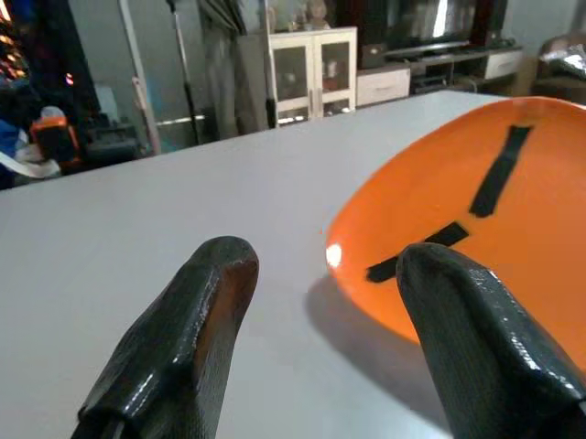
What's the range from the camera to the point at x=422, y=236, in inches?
approximately 11 inches
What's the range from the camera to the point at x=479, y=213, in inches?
approximately 10 inches
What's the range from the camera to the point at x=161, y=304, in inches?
approximately 3 inches
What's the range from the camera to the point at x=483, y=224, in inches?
approximately 10 inches
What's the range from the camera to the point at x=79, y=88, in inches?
approximately 38 inches
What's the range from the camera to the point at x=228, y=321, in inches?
approximately 3 inches
